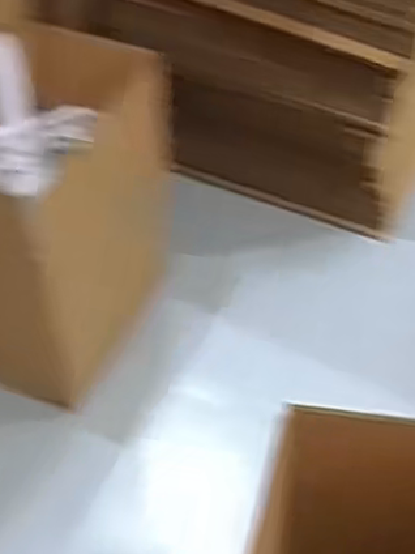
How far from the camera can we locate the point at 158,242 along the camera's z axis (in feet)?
3.862

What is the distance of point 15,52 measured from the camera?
1082 millimetres

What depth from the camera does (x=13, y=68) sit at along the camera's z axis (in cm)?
108.6

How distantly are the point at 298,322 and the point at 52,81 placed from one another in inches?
19.17

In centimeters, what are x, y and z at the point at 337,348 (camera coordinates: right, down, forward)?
(19.2, 10.5, 129.3)

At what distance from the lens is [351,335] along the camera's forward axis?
1.300 meters

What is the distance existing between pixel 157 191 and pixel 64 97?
21.8cm

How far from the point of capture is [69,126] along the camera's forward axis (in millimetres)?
1124

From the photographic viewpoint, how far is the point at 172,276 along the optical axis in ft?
4.055

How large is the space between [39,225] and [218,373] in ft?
1.221

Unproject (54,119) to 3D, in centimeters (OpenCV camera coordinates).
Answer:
(-19.3, -19.9, 111.8)

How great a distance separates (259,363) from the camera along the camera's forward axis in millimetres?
1268

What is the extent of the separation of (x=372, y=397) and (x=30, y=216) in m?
0.560

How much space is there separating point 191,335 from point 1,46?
458 millimetres

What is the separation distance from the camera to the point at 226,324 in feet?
4.135

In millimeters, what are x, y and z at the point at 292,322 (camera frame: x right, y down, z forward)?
(126, 66, 1290)

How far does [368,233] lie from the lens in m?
1.342

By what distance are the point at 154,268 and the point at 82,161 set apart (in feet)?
0.786
